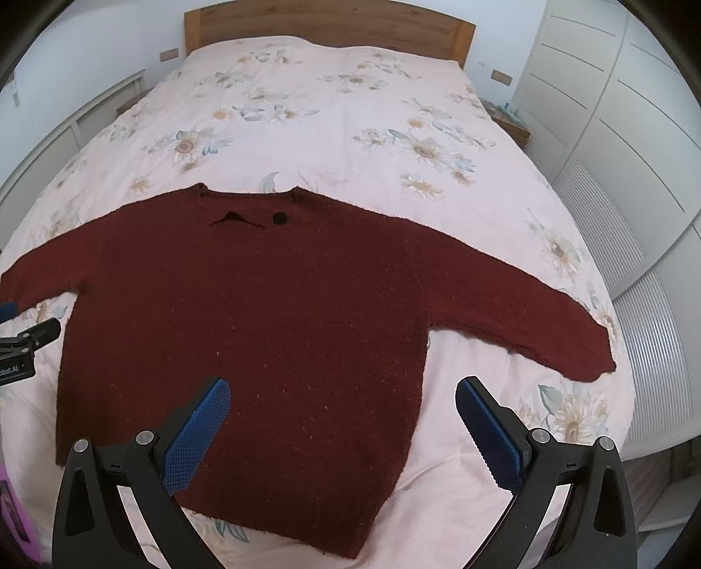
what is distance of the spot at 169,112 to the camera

60.2 cm

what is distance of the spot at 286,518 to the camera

19.2 cm

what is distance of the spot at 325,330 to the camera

29.5 cm

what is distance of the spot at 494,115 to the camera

123.8 cm

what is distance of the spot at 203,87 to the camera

73.5 cm

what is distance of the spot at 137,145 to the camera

48.6 cm

